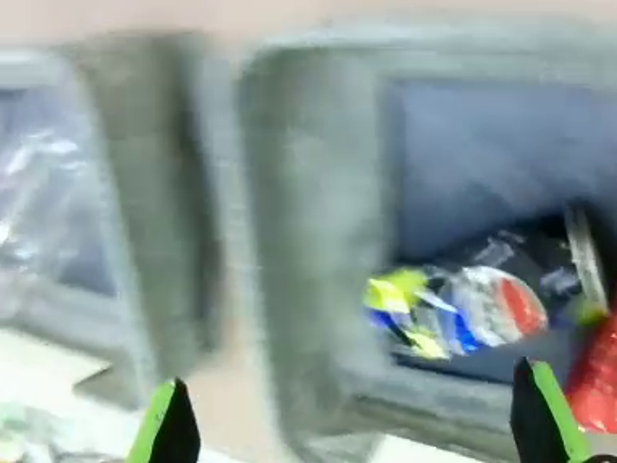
[request] Does pixel (401, 104) lie farther from the camera than pixel (202, 413)?
[reply] no
[request] Pixel (97, 255) is how far from the camera (cm)?
[reply] 42.5
[request] What distance separates pixel (188, 91) from pixel (97, 255) (cm)?
[reply] 16.0
